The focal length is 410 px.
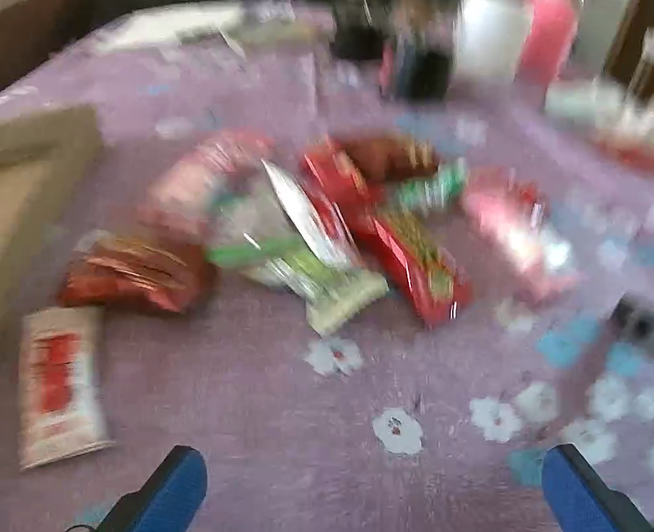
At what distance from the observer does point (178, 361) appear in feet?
0.504

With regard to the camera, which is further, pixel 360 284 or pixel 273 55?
pixel 273 55

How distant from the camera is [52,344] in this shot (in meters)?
0.143

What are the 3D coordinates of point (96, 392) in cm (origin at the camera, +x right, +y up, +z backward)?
(-9.3, -4.6, -14.0)

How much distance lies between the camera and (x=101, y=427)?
0.128 metres

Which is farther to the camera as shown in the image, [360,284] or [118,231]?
[118,231]

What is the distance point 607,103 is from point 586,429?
336 millimetres

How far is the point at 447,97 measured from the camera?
35.2 cm

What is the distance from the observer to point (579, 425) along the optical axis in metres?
0.144

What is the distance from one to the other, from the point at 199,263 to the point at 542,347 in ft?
0.533

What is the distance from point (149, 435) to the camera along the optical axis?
5.14 inches

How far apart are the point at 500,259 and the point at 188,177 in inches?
6.96

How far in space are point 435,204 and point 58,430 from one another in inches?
8.59

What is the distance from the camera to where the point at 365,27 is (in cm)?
36.5

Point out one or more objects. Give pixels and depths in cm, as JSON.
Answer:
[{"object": "white-and-red packet", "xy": [58, 387], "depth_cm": 12.8}]

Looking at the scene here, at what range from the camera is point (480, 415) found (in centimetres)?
14.6

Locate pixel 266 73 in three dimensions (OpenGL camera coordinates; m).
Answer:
(-0.063, 0.191, -0.372)

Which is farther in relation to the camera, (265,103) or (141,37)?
(141,37)
